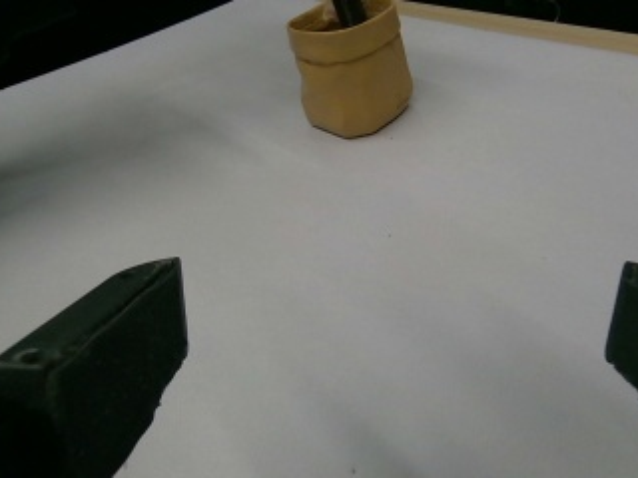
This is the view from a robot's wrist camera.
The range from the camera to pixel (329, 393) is 7.2 inches.
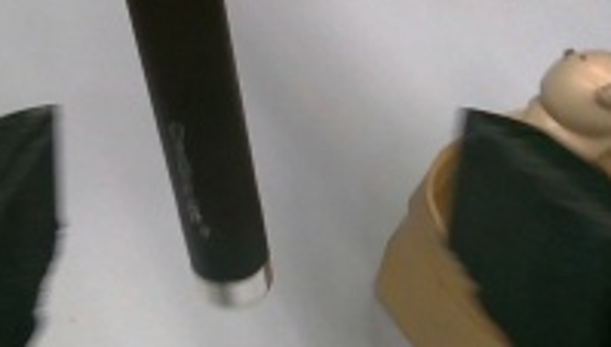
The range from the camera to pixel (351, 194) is 11.5 inches.
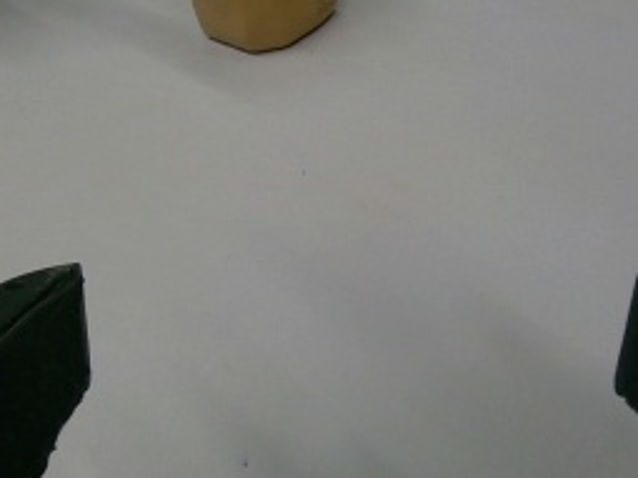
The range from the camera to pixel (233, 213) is 8.6 inches.
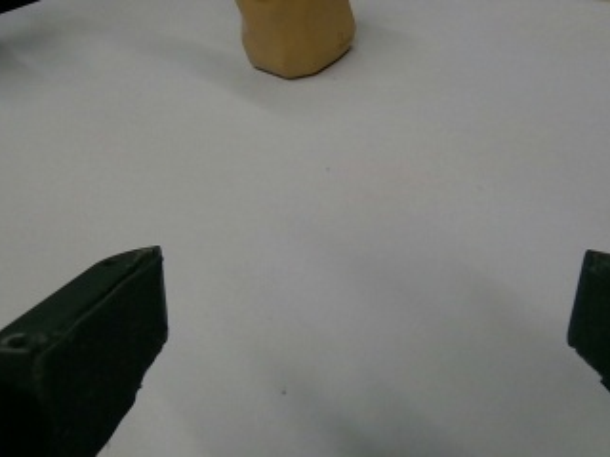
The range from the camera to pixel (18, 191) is 10.4 inches.
